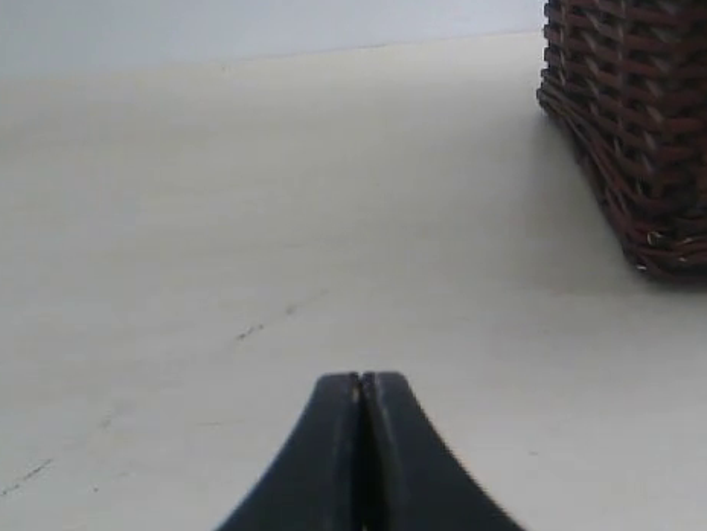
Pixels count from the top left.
### Who's farther from the camera here, pixel (700,77) or pixel (627,127)?
pixel (627,127)

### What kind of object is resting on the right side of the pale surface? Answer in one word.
Basket

### Depth to the table at (174,247), please.
around 44.6cm

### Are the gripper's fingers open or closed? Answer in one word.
Closed

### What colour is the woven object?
The woven object is dark reddish-brown.

### Which is more close to camera, pixel (607,55) or pixel (535,174)?
pixel (607,55)

